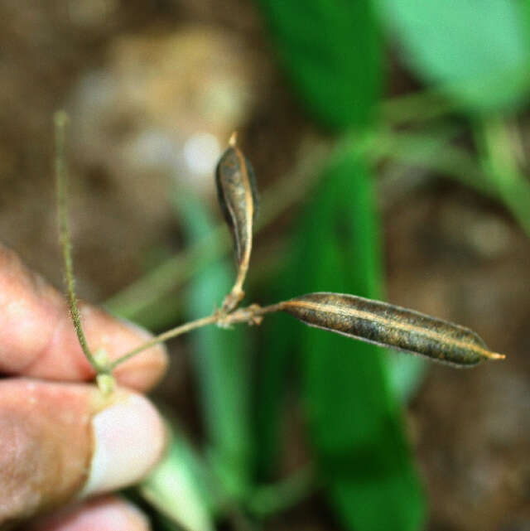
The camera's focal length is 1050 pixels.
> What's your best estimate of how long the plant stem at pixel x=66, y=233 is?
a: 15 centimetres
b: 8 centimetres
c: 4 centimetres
c
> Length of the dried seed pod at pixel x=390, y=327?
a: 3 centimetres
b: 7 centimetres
a
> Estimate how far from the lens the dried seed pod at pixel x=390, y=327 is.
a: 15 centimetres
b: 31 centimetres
a
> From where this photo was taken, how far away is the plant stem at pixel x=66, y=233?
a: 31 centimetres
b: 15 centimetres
b
